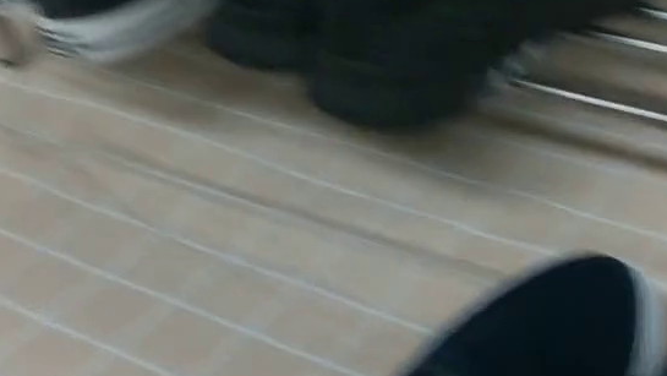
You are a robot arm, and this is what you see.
point (304, 60) range from camera: 56 centimeters
point (310, 249) / point (6, 294) distance: 15 centimeters
3D distance between point (201, 281) and point (641, 238): 21 centimeters
distance from camera to point (6, 294): 55 centimeters
range point (304, 60) to point (475, 214): 12 centimeters
camera depth of point (201, 281): 54 centimeters
